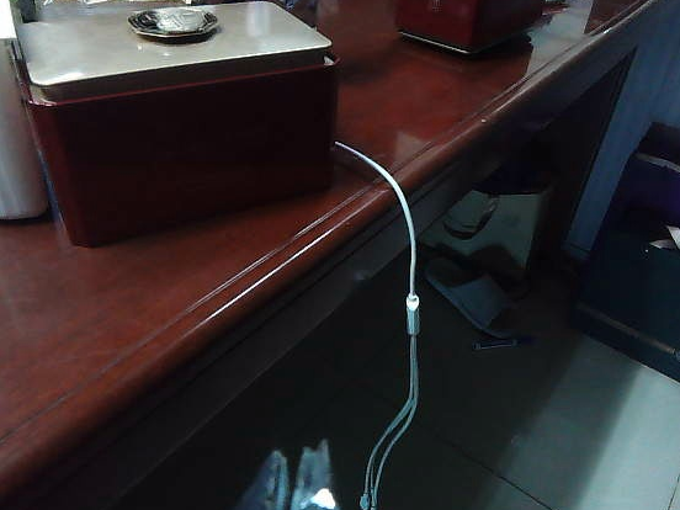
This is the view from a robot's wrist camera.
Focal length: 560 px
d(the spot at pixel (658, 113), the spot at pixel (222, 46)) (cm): 117.7
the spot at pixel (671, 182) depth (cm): 113.5
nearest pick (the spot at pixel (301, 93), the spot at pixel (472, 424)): spot at pixel (301, 93)
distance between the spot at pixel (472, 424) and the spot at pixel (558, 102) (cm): 74.5
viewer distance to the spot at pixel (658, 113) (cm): 119.1
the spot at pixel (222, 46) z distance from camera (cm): 29.2
